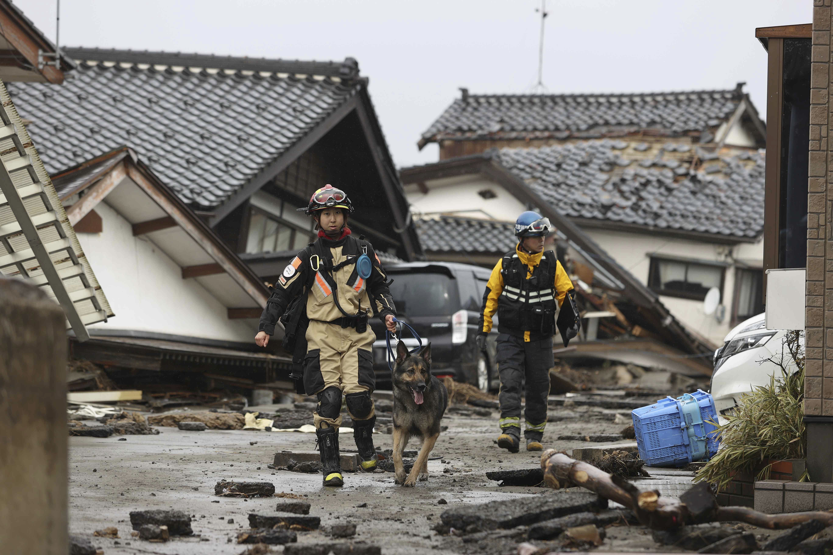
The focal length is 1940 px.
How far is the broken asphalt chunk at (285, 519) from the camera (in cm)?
985.9
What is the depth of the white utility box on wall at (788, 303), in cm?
1138.3
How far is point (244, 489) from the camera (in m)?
12.19
